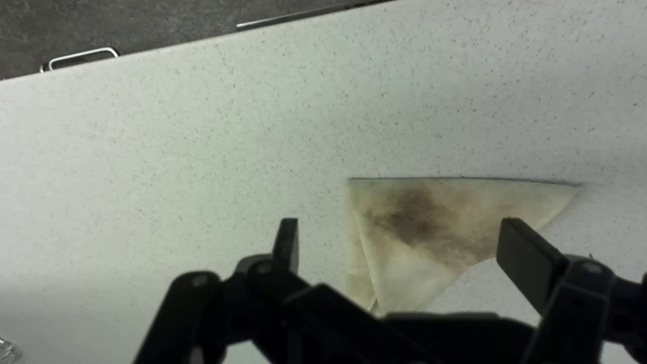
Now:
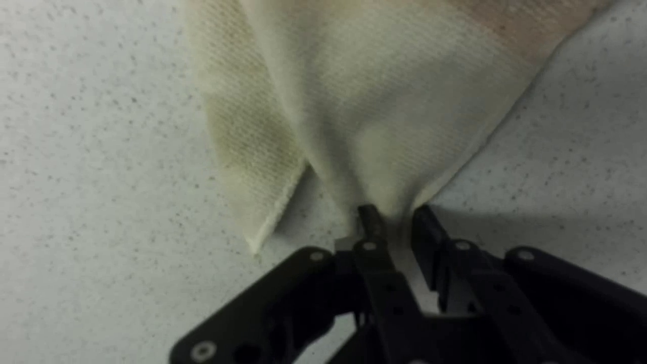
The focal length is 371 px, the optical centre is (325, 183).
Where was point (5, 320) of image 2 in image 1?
[244, 349]
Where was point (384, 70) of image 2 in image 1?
[414, 270]
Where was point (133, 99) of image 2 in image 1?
[322, 272]
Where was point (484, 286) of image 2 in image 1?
on the gripper
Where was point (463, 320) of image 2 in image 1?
on the gripper
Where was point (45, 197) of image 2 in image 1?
hidden
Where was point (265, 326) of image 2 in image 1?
on the gripper
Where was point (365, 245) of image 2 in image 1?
on the gripper
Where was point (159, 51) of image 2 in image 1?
[335, 259]
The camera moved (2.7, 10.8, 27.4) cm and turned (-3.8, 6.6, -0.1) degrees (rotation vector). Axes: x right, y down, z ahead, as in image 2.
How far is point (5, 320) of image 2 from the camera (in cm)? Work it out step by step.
Match in image 1: (244, 349)
Lens distortion: small
Corrected for the turn = (244, 349) rotated by (3.8, -6.6, 0.1) degrees = (200, 325)
Shift in x = 200 − 5 = 195 px
Pixels from centre = 200 − 325 = -125 px
Depth = (focal length × move right − pixels from centre × move ahead) / shift = (371 × 2.7 − (-125) × 27.4) / 195 = (1001.7 − (-3425)) / 195 = 4426.7 / 195 = 22.7 cm
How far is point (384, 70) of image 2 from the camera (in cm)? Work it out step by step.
Match in image 1: (414, 270)
Lens distortion: small
Corrected for the turn = (414, 270) rotated by (3.8, -6.6, 0.1) degrees = (369, 243)
Shift in y = 243 − 70 = 173 px
Pixels from centre = 243 − 183 = 60 px
Depth = (focal length × move down − pixels from centre × move ahead) / shift = (371 × 10.8 − 60 × 27.4) / 173 = (4006.8 − 1644) / 173 = 2362.8 / 173 = 13.7 cm
